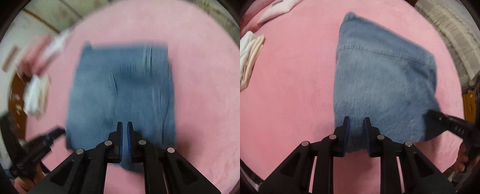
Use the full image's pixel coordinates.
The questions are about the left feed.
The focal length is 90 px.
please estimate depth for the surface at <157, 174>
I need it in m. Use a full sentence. The image puts the surface at <157, 174> at a depth of 0.042 metres.
